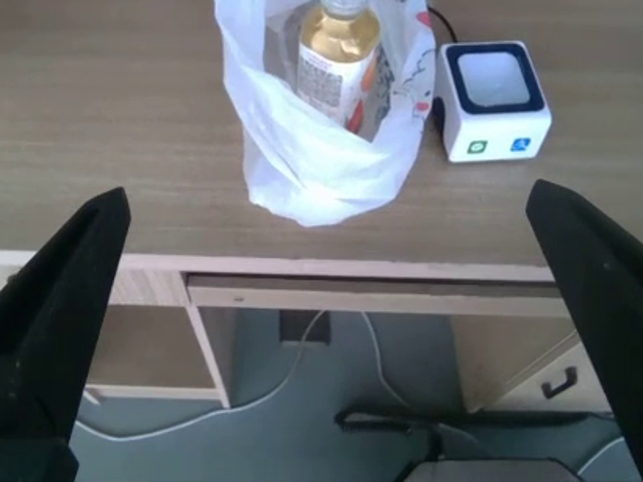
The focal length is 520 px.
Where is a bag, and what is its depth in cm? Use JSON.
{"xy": [310, 136], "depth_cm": 38.6}
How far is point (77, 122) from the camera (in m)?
0.56
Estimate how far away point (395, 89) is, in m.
0.47
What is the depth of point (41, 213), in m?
0.50
